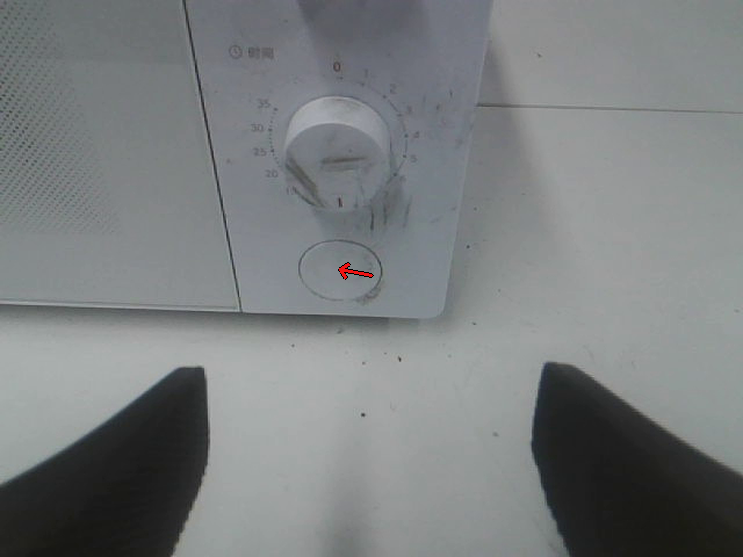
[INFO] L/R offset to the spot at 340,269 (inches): left by 0.4
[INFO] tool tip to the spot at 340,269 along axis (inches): 5.0
